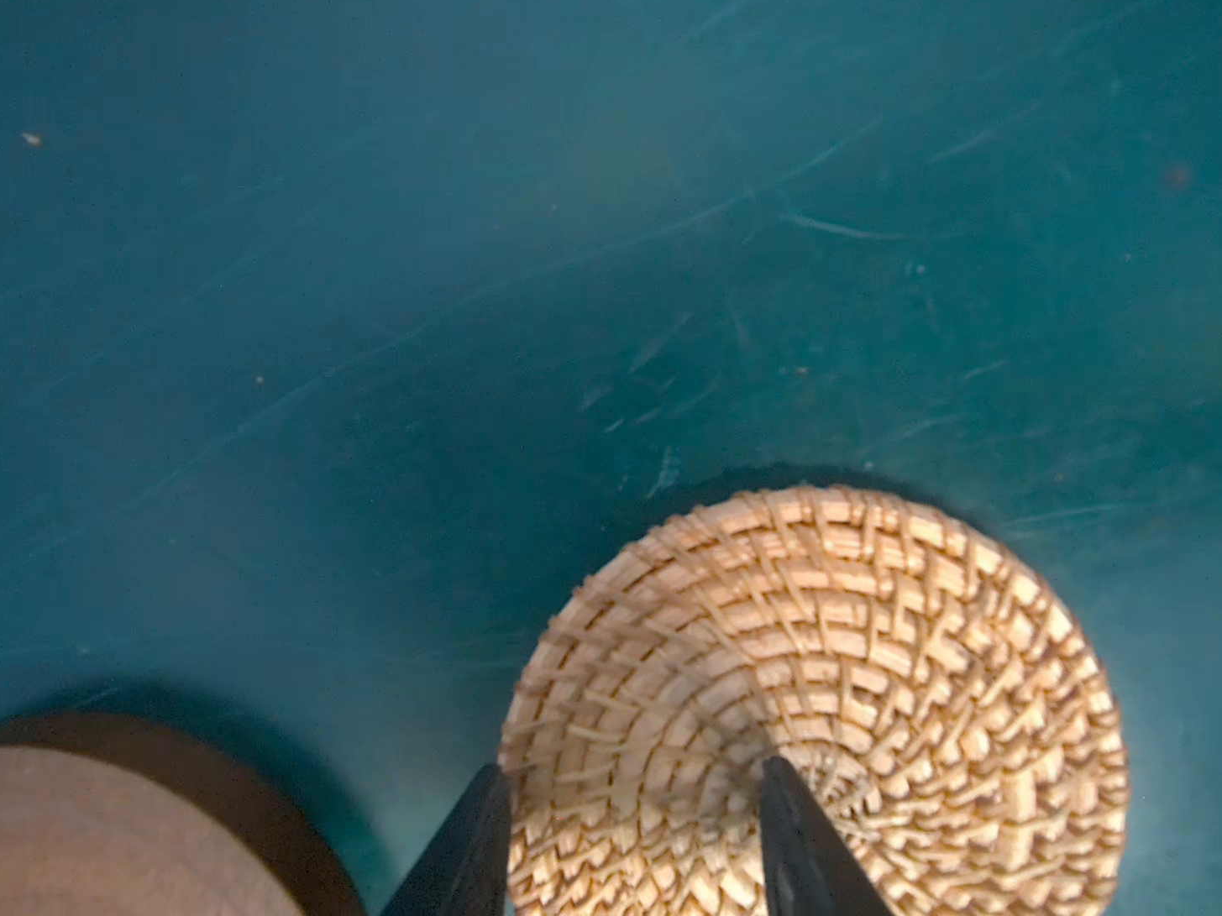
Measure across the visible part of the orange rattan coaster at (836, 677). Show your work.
True span ≈ 9.4 cm
Opposite edges: (512, 701), (1116, 701)
Span in the image = 1116 - 512 = 604 px
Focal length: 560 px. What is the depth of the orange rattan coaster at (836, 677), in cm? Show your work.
Distance = focal length · true span / span in the image = 560 · 9.4 / 604 = 8.7 cm
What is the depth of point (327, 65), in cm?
8.7
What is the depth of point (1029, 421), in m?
0.089
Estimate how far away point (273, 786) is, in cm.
10.5
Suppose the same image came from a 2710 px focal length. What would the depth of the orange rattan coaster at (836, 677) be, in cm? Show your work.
Distance = focal length · true span / span in the image = 2710 · 9.4 / 604 = 42.2 cm
